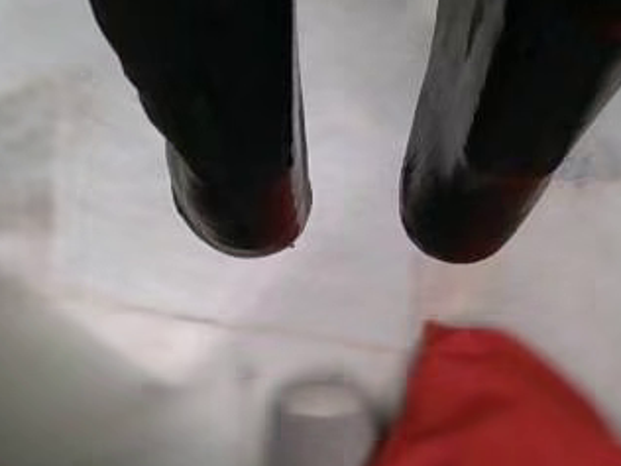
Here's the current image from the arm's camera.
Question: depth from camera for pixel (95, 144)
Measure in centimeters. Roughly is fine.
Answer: roughly 62 cm

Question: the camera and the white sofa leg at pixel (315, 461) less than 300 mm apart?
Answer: nope

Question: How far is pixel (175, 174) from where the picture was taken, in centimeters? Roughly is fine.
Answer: roughly 8 cm

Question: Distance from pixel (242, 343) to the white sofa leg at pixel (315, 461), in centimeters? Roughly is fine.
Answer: roughly 12 cm

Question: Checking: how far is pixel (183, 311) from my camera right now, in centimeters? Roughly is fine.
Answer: roughly 65 cm

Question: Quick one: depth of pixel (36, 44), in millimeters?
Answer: roughly 614 mm

